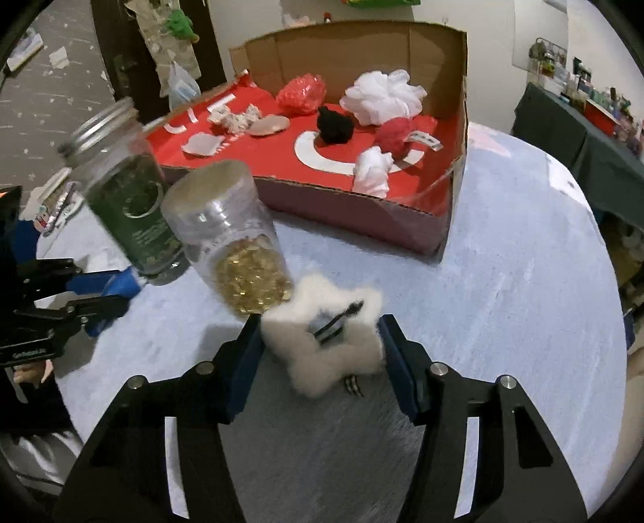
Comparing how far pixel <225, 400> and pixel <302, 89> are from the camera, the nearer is pixel <225, 400>.
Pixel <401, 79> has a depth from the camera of 0.222 meters.
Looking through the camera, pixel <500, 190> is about 0.176 meters away.
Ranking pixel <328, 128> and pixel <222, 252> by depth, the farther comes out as pixel <328, 128>.
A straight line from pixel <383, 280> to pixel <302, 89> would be 0.283 meters long.
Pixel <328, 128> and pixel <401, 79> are 0.117 meters apart.
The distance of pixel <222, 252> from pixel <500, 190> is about 0.227 meters.
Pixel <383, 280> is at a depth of 0.137 meters.
